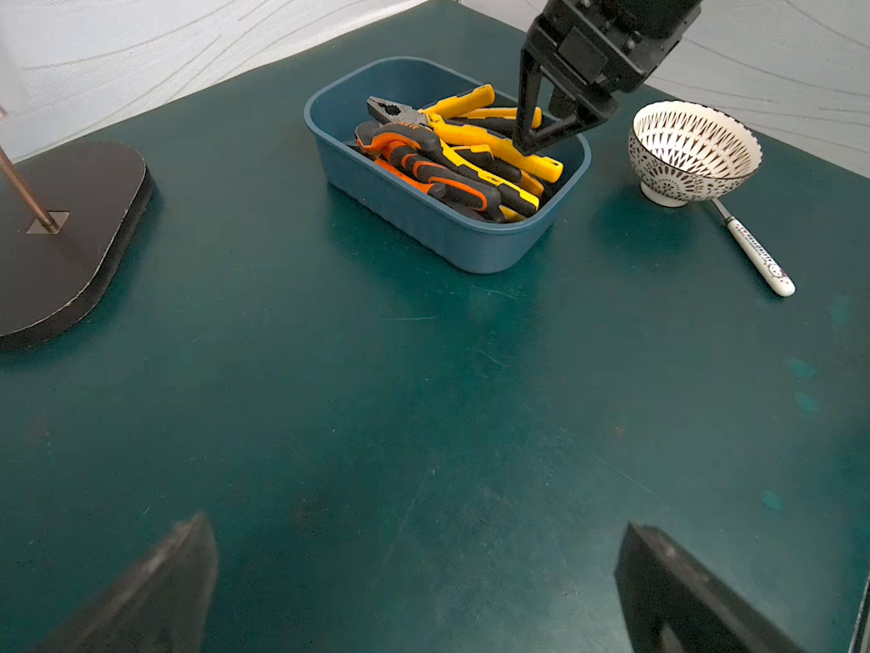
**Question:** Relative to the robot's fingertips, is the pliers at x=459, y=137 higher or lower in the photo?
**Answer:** higher

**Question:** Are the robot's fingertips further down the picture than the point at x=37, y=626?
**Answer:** nope

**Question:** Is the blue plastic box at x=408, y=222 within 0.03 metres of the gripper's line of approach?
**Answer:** yep

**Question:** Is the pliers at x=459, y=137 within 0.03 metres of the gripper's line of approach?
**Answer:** nope

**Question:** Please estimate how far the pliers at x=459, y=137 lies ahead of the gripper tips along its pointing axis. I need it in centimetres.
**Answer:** 31.6 centimetres

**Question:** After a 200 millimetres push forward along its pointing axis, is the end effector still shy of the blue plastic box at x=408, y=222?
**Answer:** yep

